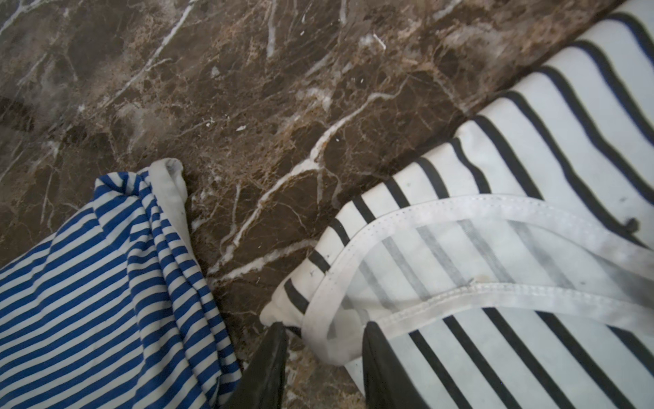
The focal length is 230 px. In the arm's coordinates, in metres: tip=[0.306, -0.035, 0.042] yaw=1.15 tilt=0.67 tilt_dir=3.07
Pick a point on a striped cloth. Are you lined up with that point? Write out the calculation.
Striped cloth: pixel (114, 335)
Going straight down, the gripper lands at: (330, 324)
Offset right in the picture ~ -0.141 m
Offset up in the picture ~ -0.019 m
Picture right, in the arm's axes = (cos(yaw), sin(yaw)) = (cos(1.15), sin(1.15)) = (0.408, 0.913)
Picture up, in the arm's axes = (-sin(yaw), cos(yaw)) = (-0.913, 0.408)
Move = offset right * picture right + offset up * picture up = -0.141 * (0.408, 0.913) + (-0.019) * (-0.913, 0.408) = (-0.040, -0.136) m
Goal = tip + move = (0.306, -0.035) + (-0.040, -0.136) = (0.266, -0.171) m
Length of the move = sqrt((-0.040)**2 + (-0.136)**2) = 0.142 m
Lined up (within 0.02 m)? 0.142 >= 0.02, so no
